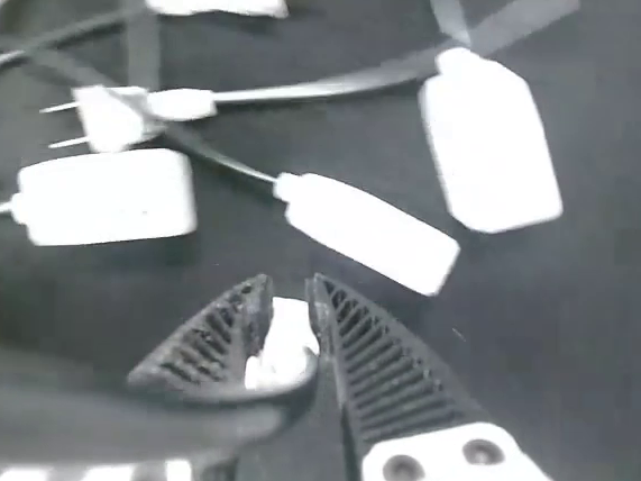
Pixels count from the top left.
How much is the distance from the point at <269, 172> to the point at <304, 216> in centimeters? -> They're about 2.9 centimeters apart.
What's the straight distance from the point at <6, 286> over to the point at <318, 108> in centimeters? -> 13.5 centimeters or so.
From the camera, how far is the point at <6, 286> in centimeters? -> Somewhere near 19.3 centimeters.
Which is the more distant of the point at <524, 469> and the point at <615, 312>? -> The point at <615, 312> is the more distant one.
What's the camera depth reading for the point at <269, 172> in centimeters? -> It's 19.3 centimeters away.
what depth is the point at <318, 108> at
Use centimeters. -> Around 19.2 centimeters.
Estimate how far from the lens the point at <476, 344> is. Use centimeters. -> Approximately 20.0 centimeters.
